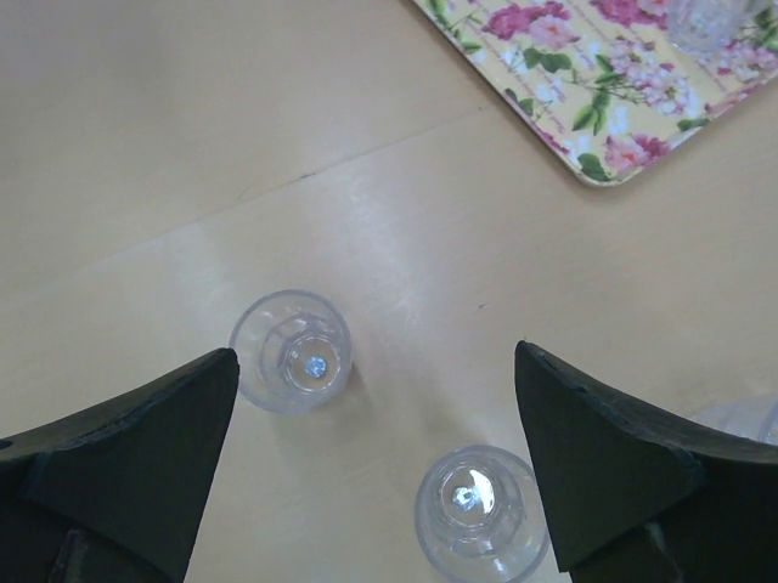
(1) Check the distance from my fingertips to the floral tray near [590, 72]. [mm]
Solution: 320
